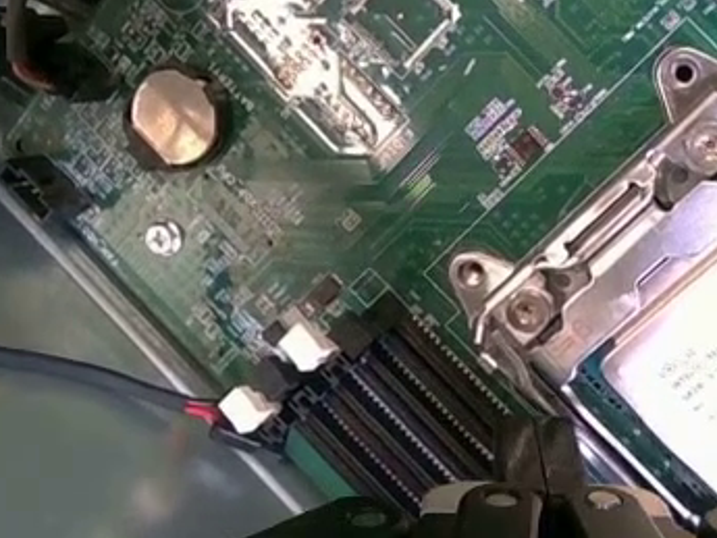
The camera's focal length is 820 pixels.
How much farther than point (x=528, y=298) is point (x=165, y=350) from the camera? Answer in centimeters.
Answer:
3.8 cm
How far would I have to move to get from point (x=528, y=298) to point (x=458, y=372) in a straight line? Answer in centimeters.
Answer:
2.4 cm
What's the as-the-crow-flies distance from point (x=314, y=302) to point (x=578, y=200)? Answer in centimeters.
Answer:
6.1 cm
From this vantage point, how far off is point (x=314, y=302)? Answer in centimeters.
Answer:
17.9 cm
